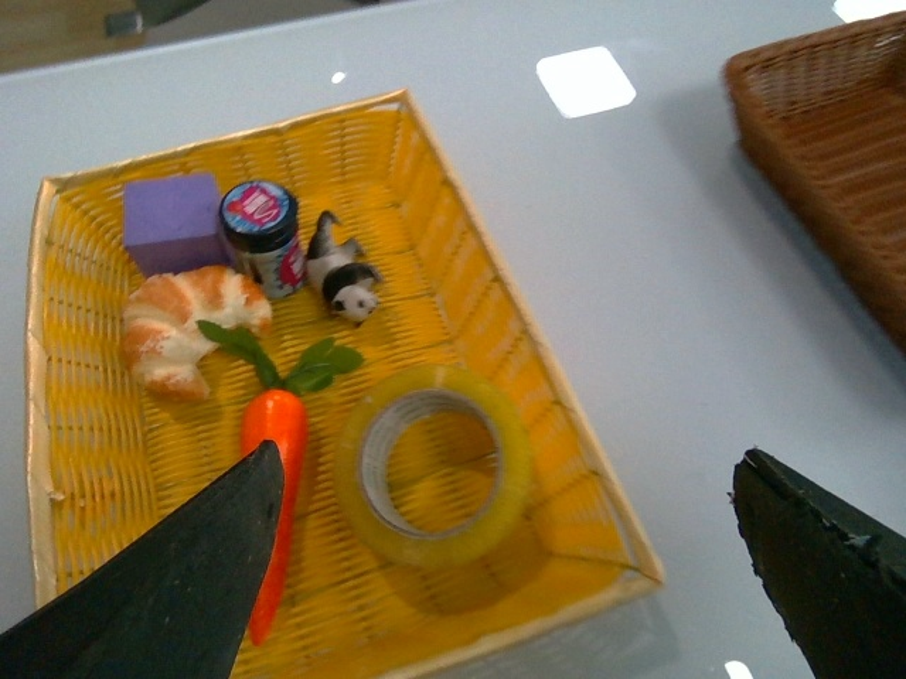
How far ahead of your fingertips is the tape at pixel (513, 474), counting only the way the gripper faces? It's 15 centimeters.
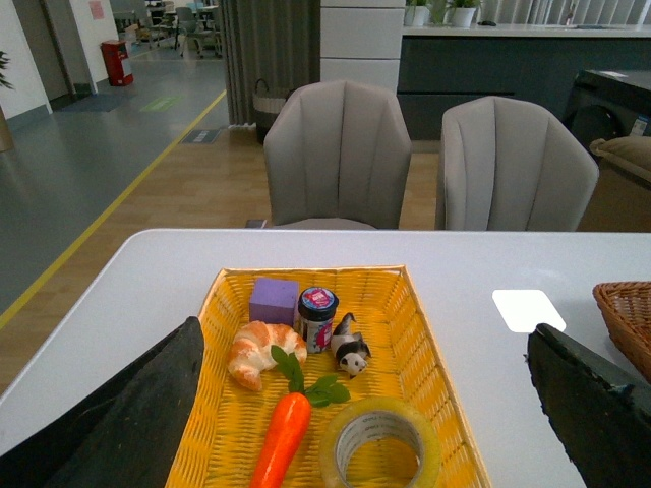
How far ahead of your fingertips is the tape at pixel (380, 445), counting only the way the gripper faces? It's 19 centimeters.
